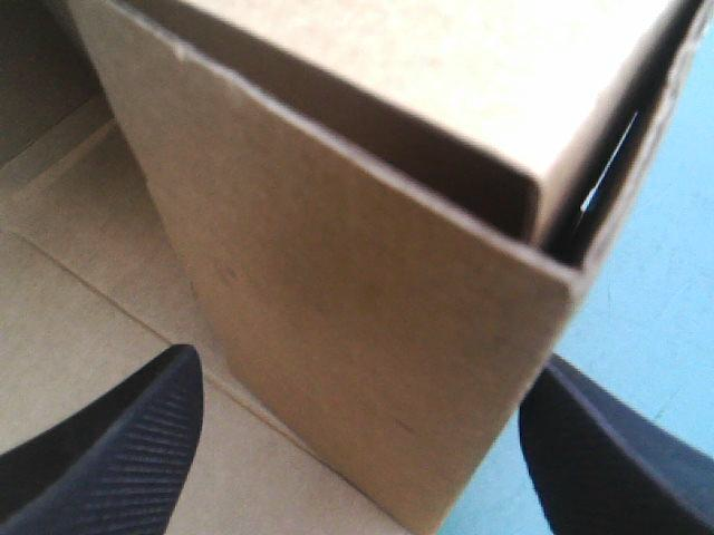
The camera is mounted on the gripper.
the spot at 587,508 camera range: 91mm
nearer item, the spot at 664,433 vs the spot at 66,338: the spot at 664,433
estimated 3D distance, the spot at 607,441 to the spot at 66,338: 241mm
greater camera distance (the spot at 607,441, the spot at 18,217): the spot at 18,217
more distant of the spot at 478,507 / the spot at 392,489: the spot at 478,507
